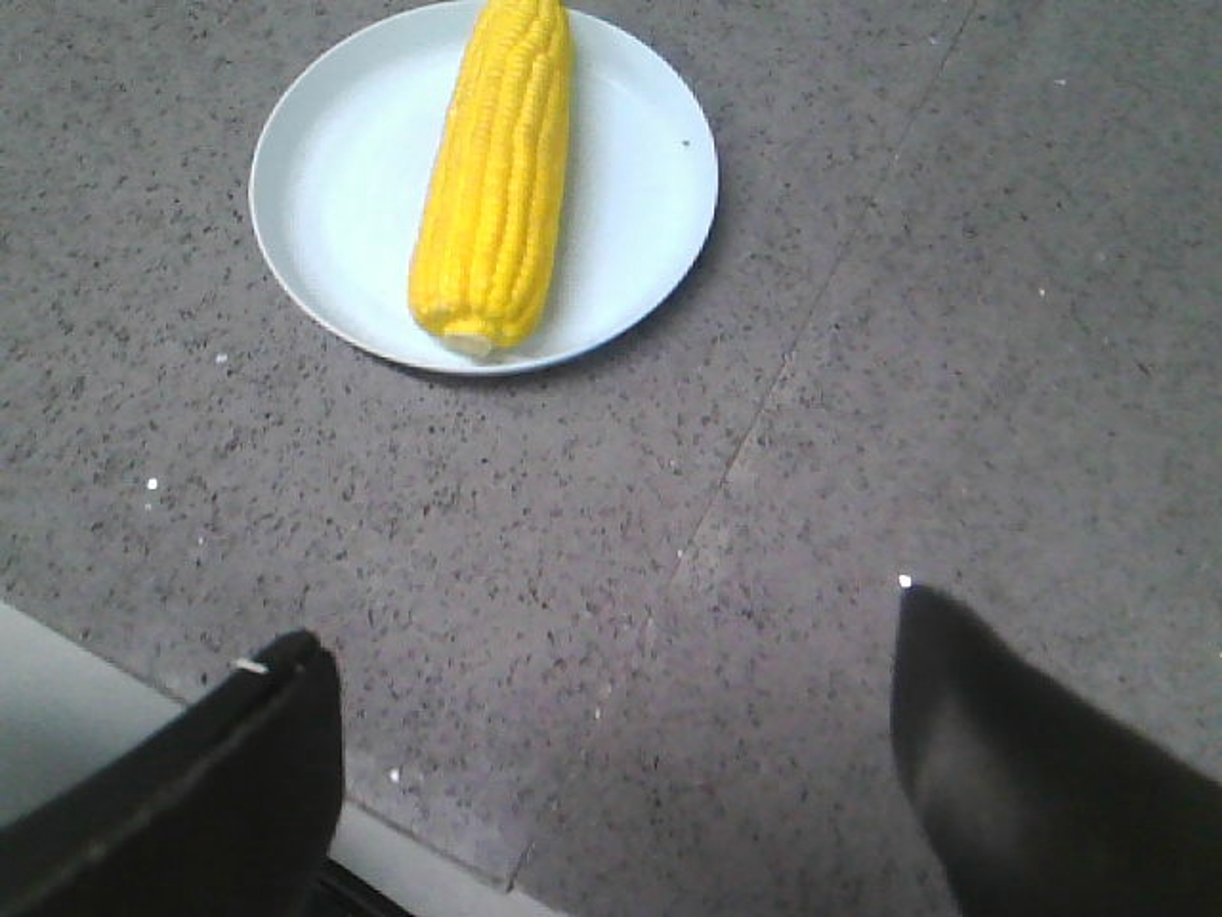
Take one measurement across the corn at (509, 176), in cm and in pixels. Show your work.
Actual size ≈ 4.9 cm
Edge pixels: (437, 159), (564, 189)
Apparent size = √((564 - 437)² + (189 - 159)²) = 130 px
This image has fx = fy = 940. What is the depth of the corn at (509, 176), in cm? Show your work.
Distance from the camera = focal length × actual size / apparent size = 940 × 4.9 / 130 = 35.4 cm
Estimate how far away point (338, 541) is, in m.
0.34
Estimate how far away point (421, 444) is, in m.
0.35
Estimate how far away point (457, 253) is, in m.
0.33
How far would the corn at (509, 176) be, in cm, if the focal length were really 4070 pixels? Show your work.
Distance from the camera = focal length × actual size / apparent size = 4070 × 4.9 / 130 = 153.4 cm
